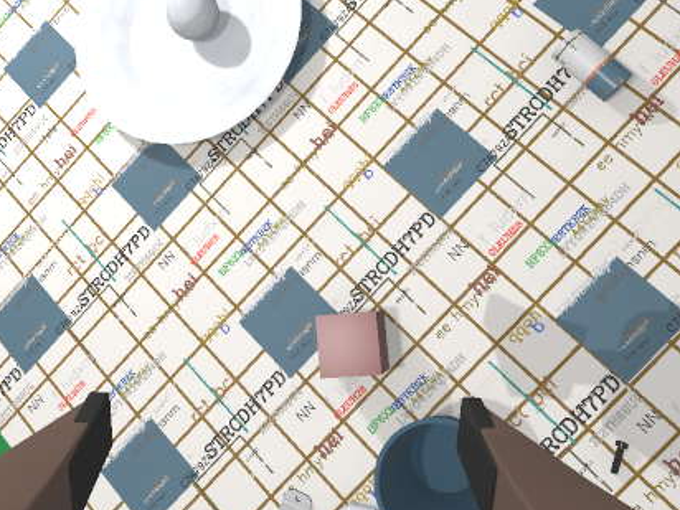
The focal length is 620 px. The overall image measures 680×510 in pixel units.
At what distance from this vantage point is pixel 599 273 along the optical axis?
44.8 centimetres

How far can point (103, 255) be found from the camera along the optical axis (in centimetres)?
52.7

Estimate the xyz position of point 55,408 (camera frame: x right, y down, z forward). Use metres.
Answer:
(-0.240, 0.129, 0.524)

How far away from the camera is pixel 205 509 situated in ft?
1.613

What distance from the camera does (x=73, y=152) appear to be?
54.1 centimetres

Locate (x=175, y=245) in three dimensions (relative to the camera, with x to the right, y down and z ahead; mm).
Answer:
(-137, -9, 514)

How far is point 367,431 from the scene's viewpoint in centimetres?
47.2

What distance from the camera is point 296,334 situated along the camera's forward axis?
19.21 inches

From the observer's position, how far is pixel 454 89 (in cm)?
47.7

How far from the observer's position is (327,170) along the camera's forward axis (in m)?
0.493

